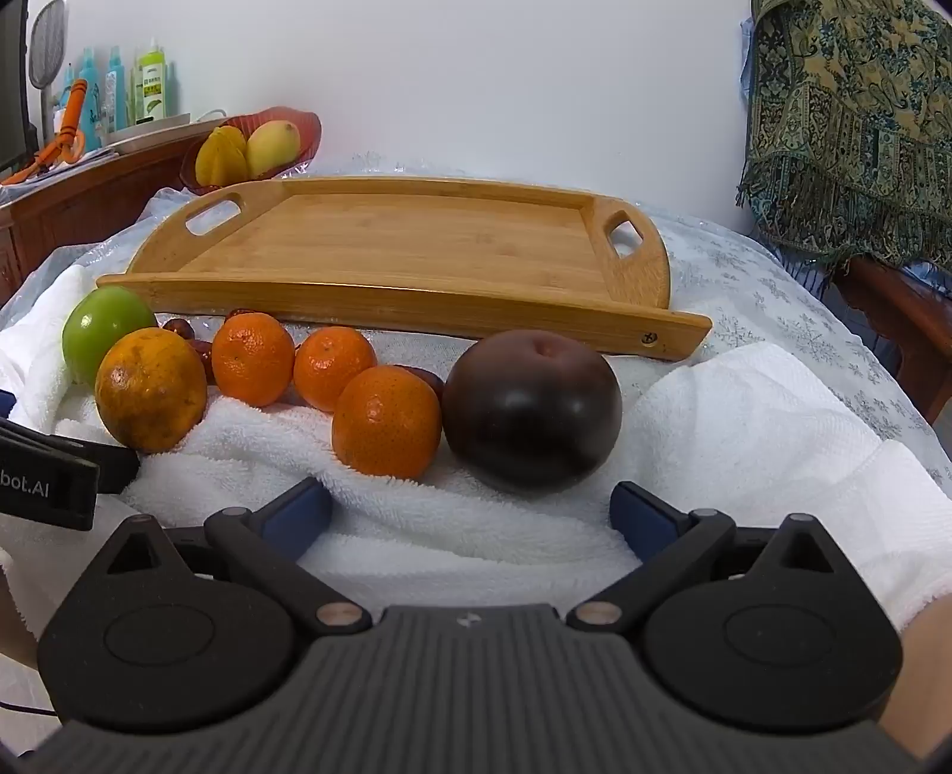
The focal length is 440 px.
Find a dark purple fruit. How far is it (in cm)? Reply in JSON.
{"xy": [530, 401], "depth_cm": 13.5}
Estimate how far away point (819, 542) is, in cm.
6.5
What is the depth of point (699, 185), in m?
0.656
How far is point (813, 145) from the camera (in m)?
0.440
